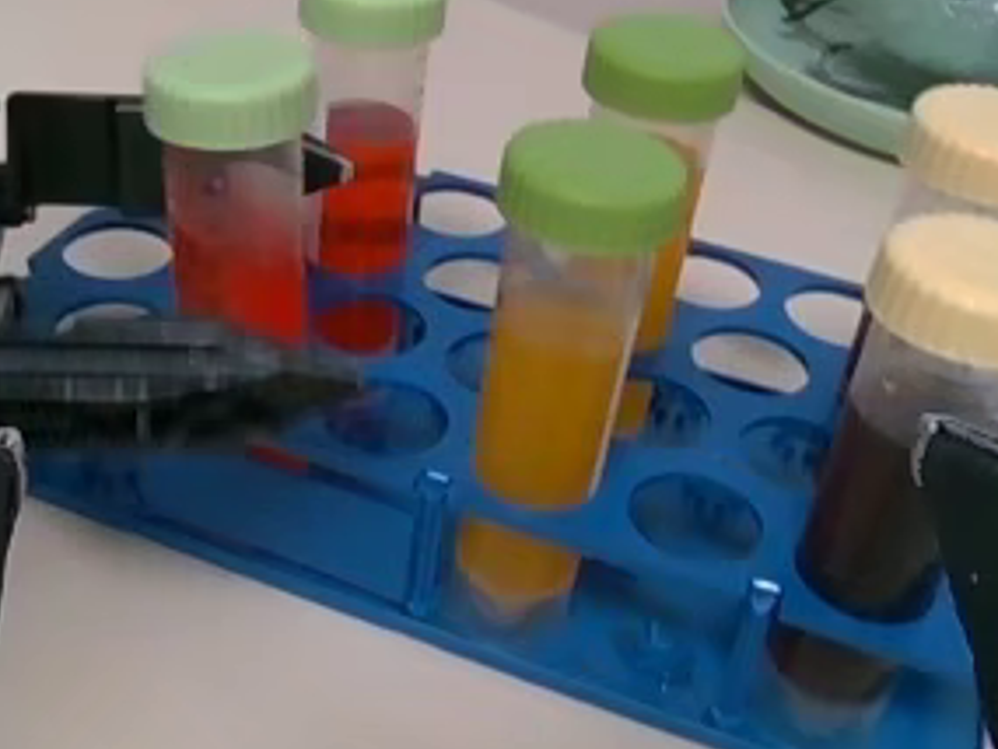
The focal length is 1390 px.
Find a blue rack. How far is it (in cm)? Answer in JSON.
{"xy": [344, 512], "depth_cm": 29.9}
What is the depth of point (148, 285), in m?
0.34
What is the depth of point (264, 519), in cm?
30.9
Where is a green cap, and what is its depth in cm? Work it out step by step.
Pixel: (663, 68)
Edges: (586, 68), (744, 68)
Size in pixels = 744 - 586 = 158 px
Actual size ≈ 3.3 cm
Depth = focal length × actual size / size in pixels = 1390 × 3.3 / 158 = 29.0 cm
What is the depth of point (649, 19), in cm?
30.6
